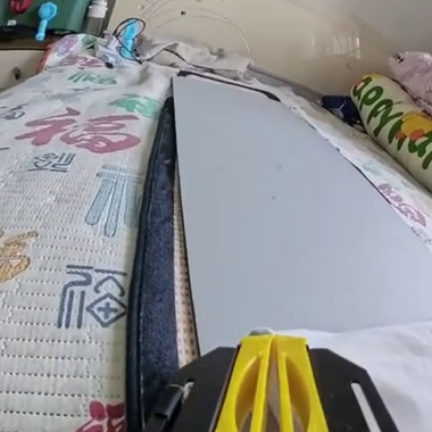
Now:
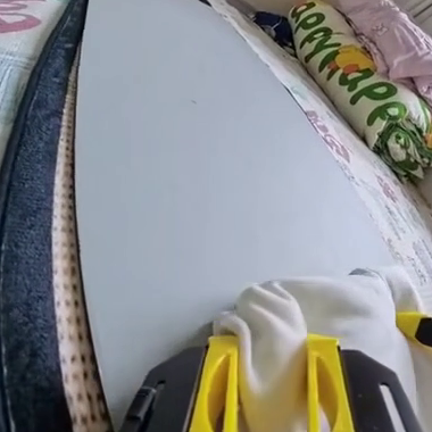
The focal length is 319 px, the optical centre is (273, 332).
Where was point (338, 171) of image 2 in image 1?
[413, 237]
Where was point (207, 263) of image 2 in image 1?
[291, 324]
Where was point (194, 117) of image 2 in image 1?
[277, 211]
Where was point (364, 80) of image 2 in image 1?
[431, 142]
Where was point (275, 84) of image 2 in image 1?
[347, 166]
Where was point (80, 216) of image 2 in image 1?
[193, 294]
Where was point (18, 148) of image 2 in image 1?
[145, 246]
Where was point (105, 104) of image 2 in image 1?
[204, 209]
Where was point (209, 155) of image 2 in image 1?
[291, 241]
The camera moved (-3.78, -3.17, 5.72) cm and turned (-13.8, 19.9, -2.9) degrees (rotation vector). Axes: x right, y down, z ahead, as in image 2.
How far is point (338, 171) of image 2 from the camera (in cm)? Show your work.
Match in image 1: (413, 237)
Lens distortion: too large to triangulate
Depth by eye ≈ 59.3 cm
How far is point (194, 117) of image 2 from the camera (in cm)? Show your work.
Match in image 1: (277, 211)
Lens distortion: too large to triangulate
Depth by eye ≈ 33.5 cm
